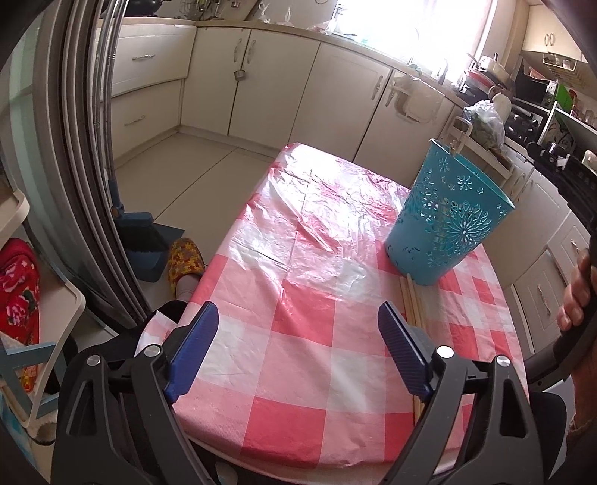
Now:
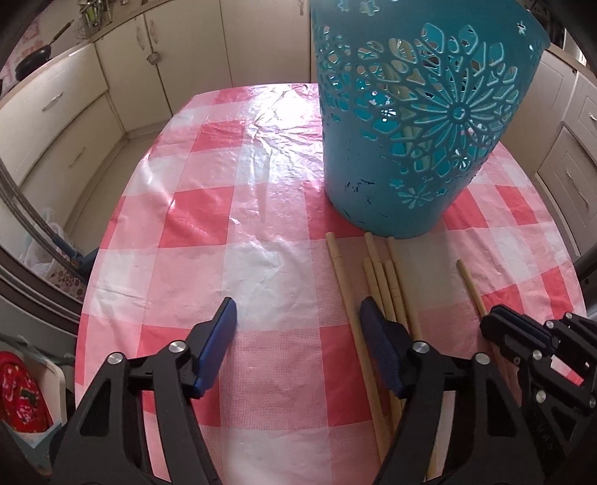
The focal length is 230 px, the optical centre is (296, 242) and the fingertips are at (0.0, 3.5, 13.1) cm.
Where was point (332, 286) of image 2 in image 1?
[388, 293]
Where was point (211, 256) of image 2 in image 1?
[329, 258]
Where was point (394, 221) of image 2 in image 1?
[418, 272]
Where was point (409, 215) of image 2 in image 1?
[426, 271]
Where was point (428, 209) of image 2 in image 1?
[435, 271]
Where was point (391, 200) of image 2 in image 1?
[423, 260]
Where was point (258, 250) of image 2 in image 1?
[355, 264]
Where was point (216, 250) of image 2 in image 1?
[332, 256]
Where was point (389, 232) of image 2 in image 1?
[414, 278]
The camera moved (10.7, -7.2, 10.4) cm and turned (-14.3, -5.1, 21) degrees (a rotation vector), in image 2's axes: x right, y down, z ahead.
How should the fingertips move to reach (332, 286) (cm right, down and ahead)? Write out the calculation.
In image 1: (388, 293)
Lens distortion: small
Without the rotation = (388, 293) rotated by (14.3, 5.1, -21) degrees = (414, 196)
Parallax in y = 196 - 286 = -90 px
Pixels from centre = 196 - 242 = -46 px
Depth = (focal length × move down - pixels from centre × move ahead) / parallax = (230 × (-7.2) - (-46) × 10.4) / (-90) = (-1656 - (-478.4)) / (-90) = -1177.6 / (-90) = 13.1 cm
Right of the camera = (x - centre x) × depth / focal length = (332 - 296) × 13.1 / 230 = 2.1 cm
Down from the camera = (y - centre y) × depth / focal length = (286 - 242) × 13.1 / 230 = 2.5 cm
From the fingertips = (right, down, depth) - fingertips = (2.1, 2.5, 13.1) - (0.0, 3.5, 13.1) = (2.1, -1.0, 0.0) cm
Is that point where the fingertips would close? maybe
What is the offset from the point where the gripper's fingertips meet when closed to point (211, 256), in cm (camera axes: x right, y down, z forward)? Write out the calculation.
In image 1: (329, 258)
Lens distortion: small
Without the rotation = (329, 258) rotated by (14.3, 5.1, -21) degrees = (344, 184)
Parallax in x = 344 - 211 = 133 px
Pixels from centre = 344 - 296 = 48 px
Depth = (focal length × move right - pixels from centre × move ahead) / parallax = (230 × 10.7 - 48 × 10.4) / 133 = (2461 - 499.2) / 133 = 1961.8 / 133 = 14.8 cm
Right of the camera ≈ -5.8 cm
Down from the camera ≈ 1.0 cm
From the fingertips = (right, down, depth) - fingertips = (-5.8, 1.0, 14.8) - (0.0, 3.5, 13.1) = (-5.8, -2.5, 1.7) cm
Is that point where the fingertips would close? no
